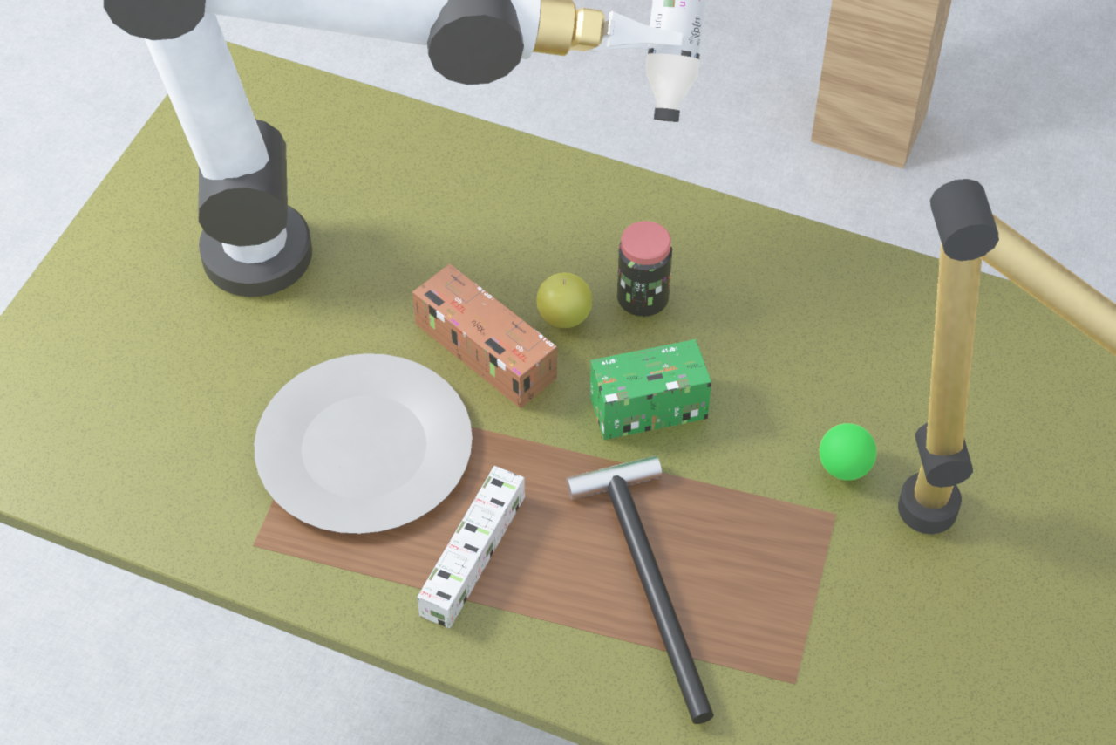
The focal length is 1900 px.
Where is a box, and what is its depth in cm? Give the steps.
Pixel: (486, 335)
Edge pixels: (422, 284), (548, 385)
Size in pixels = sqrt((548 - 422)^2 + (385 - 284)^2) = 161 px
Physical size ≈ 19.9 cm
Depth = focal length * physical size / size in pixels = 1900 * 19.9 / 161 = 234.8 cm
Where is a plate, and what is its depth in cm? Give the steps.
Pixel: (363, 443)
Edge pixels: (255, 443), (471, 443)
Size in pixels = 471 - 255 = 216 px
Physical size ≈ 25.7 cm
Depth = focal length * physical size / size in pixels = 1900 * 25.7 / 216 = 226.1 cm
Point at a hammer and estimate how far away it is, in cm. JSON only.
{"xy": [648, 569], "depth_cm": 214.4}
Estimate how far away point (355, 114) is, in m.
2.604
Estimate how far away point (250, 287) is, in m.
2.394
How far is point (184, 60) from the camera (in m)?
2.114
